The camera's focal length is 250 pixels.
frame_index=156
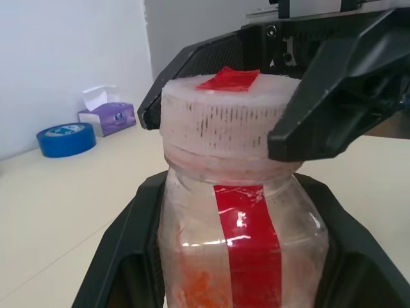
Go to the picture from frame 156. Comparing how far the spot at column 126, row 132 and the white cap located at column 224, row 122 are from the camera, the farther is the spot at column 126, row 132.
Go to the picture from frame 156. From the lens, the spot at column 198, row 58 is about 91mm away.
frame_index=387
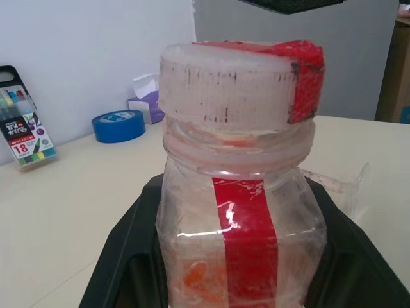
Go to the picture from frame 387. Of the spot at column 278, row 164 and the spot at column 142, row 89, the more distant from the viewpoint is the spot at column 142, row 89.
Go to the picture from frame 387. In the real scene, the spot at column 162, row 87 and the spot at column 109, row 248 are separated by 41mm, point to point.
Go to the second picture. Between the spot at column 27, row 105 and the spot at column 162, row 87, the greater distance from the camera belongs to the spot at column 27, row 105.
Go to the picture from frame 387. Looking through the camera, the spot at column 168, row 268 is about 63mm away.
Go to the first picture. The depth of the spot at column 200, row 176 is 62mm.
